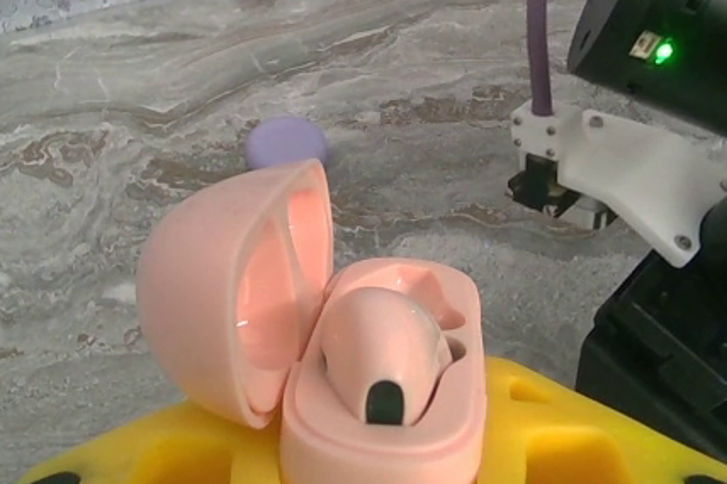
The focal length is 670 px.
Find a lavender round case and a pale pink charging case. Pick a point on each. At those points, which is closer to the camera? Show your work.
Lavender round case: pixel (284, 145), depth ≈ 40.2 cm
Pale pink charging case: pixel (367, 435), depth ≈ 6.0 cm
Depths: 6.0 < 40.2
Closer: pale pink charging case
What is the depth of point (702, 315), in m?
0.213
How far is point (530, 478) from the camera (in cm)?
6.9
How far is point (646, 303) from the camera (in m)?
0.215
